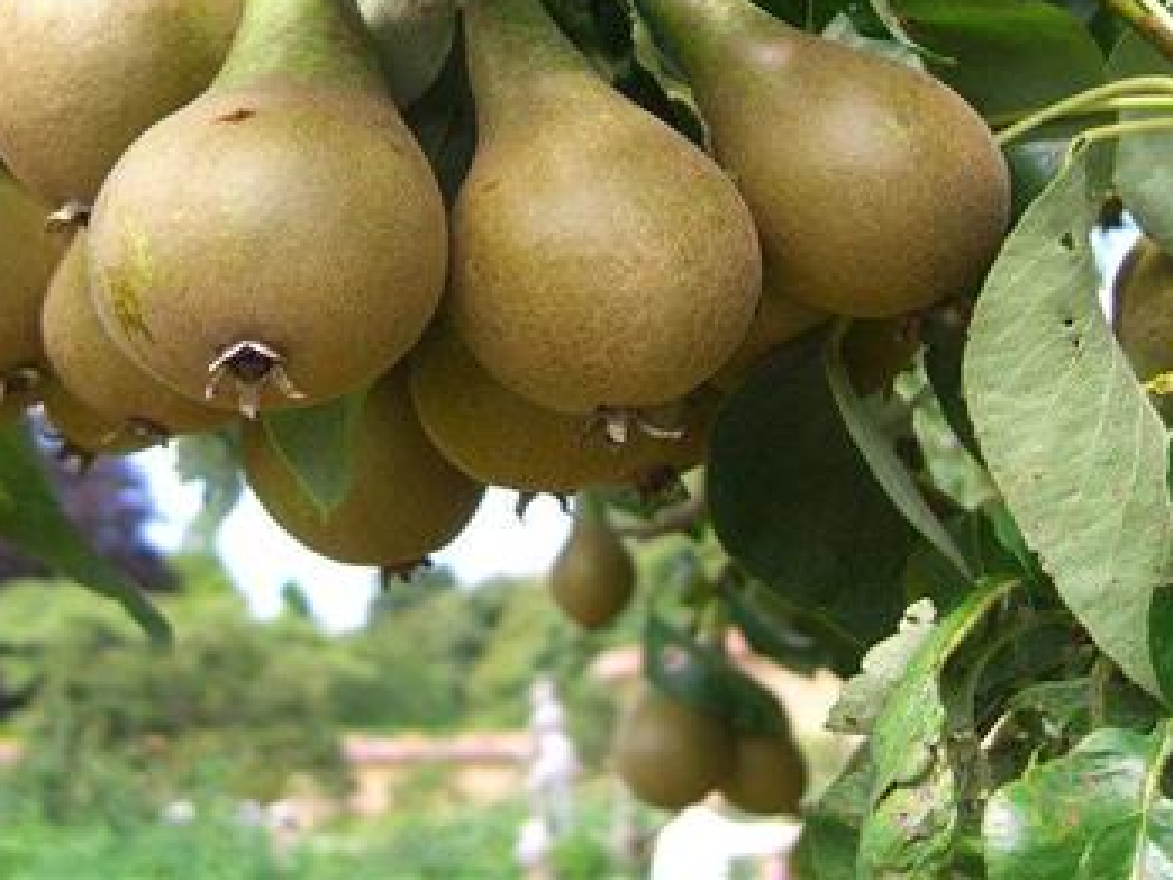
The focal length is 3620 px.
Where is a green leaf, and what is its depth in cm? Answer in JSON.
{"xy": [1073, 426], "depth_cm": 64.9}
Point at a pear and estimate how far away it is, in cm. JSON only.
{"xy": [274, 214], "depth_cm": 62.7}
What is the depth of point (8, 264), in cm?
74.7
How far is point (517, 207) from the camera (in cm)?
64.4
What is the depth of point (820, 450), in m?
0.726
